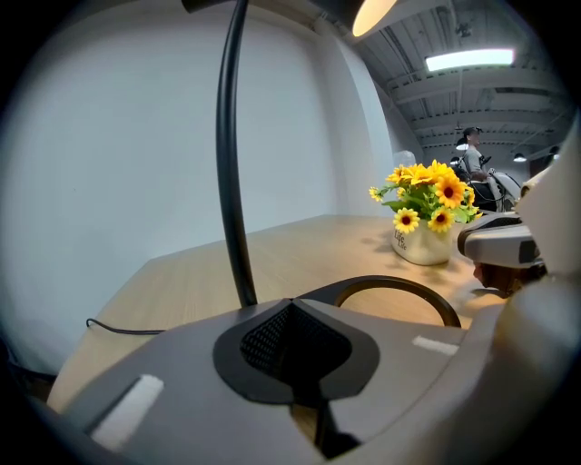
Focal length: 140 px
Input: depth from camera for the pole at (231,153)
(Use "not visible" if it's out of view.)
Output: around 0.067 meters
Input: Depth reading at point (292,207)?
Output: around 0.823 meters
